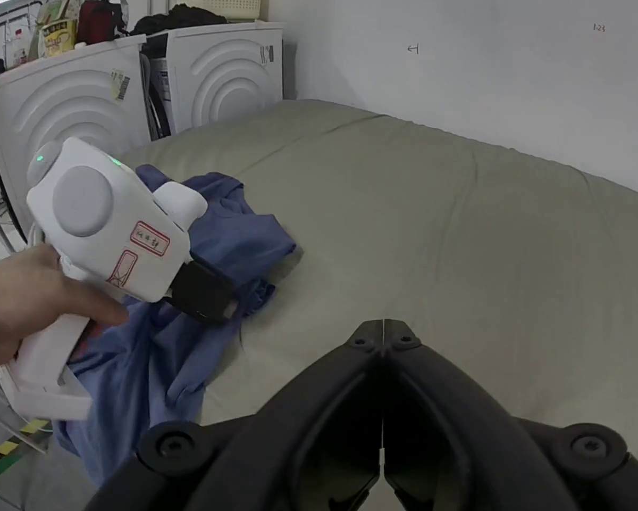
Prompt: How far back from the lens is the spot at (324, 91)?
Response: Close to 125.0 cm.

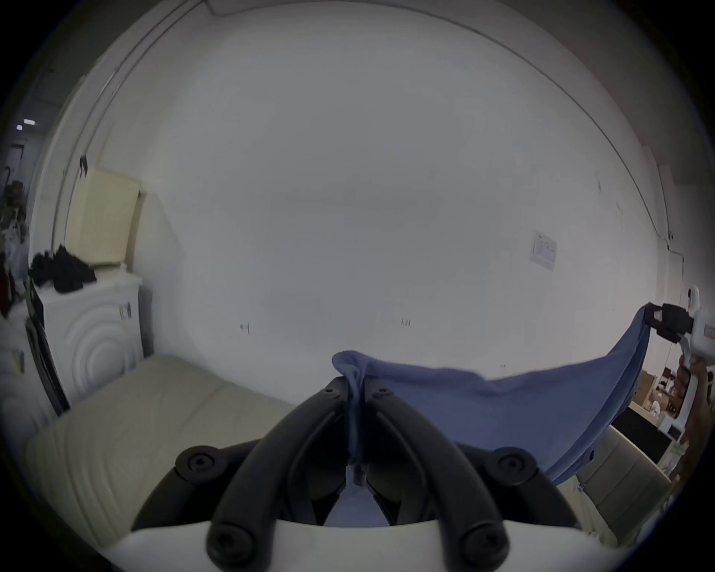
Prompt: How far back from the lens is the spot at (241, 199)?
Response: Close to 72.6 cm.

